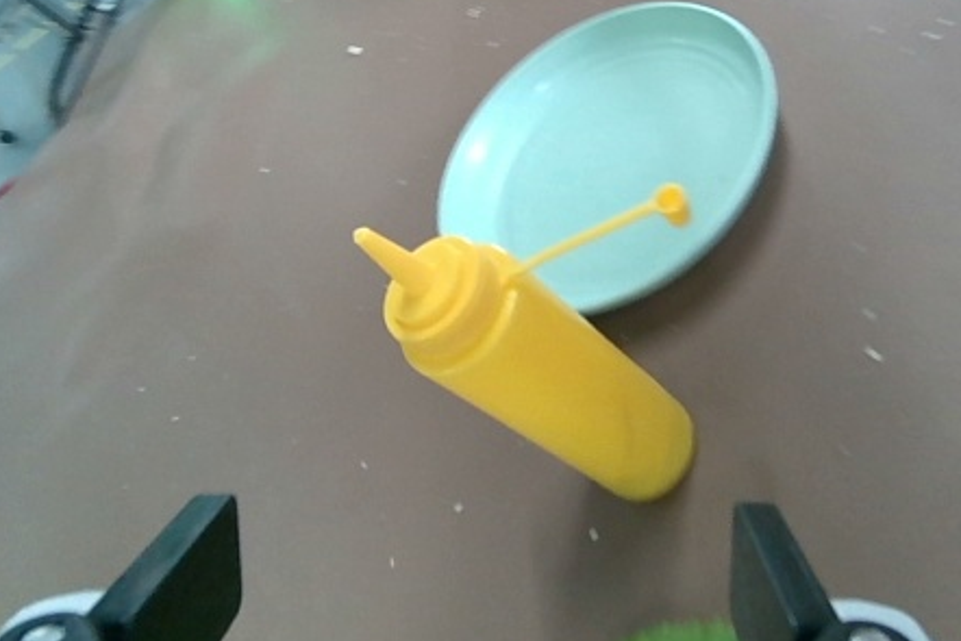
Input: Tell me whether the mint-green plate at (x=646, y=96) is left or right of the end effector.
Output: right
Input: Say how far the tool tip is from the yellow squeeze bottle at (x=472, y=318). Roughly is fine.
Output: 0.09 meters
Input: What up/down adjustment of the end effector, in its own frame, centers it on the mint-green plate at (x=646, y=96)? Roughly is fine.
Output: up 0.09 meters
Input: if the hand moves 0.8 meters straight ahead, does it still fall short of the mint-green plate at (x=646, y=96)
(yes/no)
Output: no
